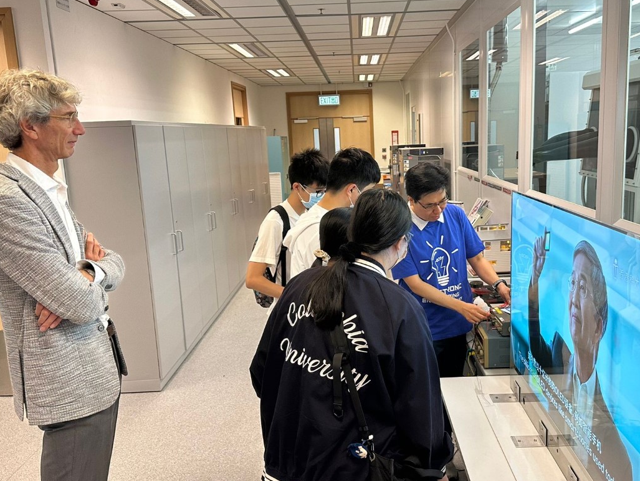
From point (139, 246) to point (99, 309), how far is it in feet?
7.21

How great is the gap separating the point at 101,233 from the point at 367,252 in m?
2.85

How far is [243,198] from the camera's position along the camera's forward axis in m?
6.58

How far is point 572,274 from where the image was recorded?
1361 mm

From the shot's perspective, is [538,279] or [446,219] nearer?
[538,279]

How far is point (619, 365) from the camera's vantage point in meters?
1.07

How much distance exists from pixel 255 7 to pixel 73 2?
1.40 m

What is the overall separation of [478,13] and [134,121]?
9.62 ft

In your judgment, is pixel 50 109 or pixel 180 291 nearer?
pixel 50 109

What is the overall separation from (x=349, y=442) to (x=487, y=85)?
386cm

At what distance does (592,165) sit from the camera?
2.52 meters

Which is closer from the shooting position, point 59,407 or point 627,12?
point 59,407

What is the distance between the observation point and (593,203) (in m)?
2.54

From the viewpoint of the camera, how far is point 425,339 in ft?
4.31

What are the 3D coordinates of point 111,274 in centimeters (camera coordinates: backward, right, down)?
(-176, -64, 11)

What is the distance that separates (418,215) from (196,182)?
2.84 metres

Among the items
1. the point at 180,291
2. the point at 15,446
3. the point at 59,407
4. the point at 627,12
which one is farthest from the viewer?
the point at 180,291

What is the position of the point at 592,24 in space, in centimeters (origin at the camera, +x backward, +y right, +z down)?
(-326, 168, -132)

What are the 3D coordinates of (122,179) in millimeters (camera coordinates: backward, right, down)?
(-3694, -1279, -391)

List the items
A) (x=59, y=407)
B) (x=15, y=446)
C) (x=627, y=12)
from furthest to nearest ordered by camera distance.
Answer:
(x=15, y=446) > (x=627, y=12) > (x=59, y=407)

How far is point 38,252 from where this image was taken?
59.7 inches

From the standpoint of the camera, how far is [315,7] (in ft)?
16.2

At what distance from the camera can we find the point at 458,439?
1732mm
